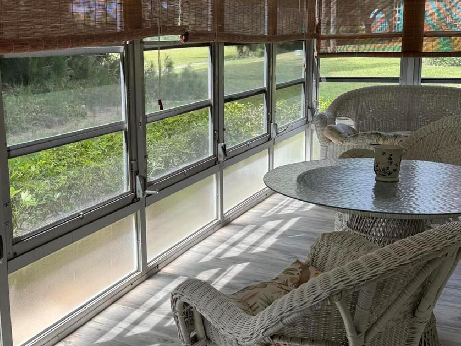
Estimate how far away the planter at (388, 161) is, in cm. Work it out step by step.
Edges: (388, 145), (388, 182)
Real size ≈ 14.5 cm
Size in the image = 182 - 145 = 37 px
Focal length ≈ 590 px
Depth = focal length * real size / size in the image = 590 * 14.5 / 37 = 231.2 cm
